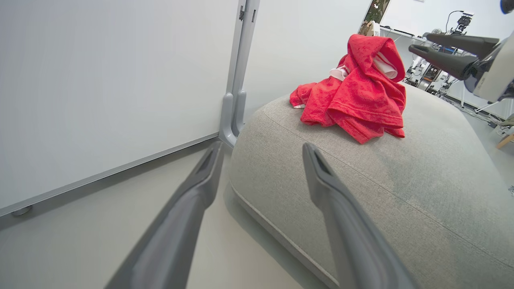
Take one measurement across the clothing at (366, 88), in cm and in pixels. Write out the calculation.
Real size ~ 20.0 cm
Edge pixels: (298, 86), (404, 90)
Size in the image = sqrt((404 - 298)**2 + (90 - 86)**2) = 106 px
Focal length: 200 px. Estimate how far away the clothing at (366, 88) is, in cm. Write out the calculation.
Distance = focal length * real size / size in the image = 200 * 20.0 / 106 = 37.7 cm
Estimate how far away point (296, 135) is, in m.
0.375
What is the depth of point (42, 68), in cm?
31.1
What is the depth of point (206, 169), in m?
0.085
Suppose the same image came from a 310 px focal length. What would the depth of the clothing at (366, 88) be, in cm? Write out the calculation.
Distance = focal length * real size / size in the image = 310 * 20.0 / 106 = 58.5 cm
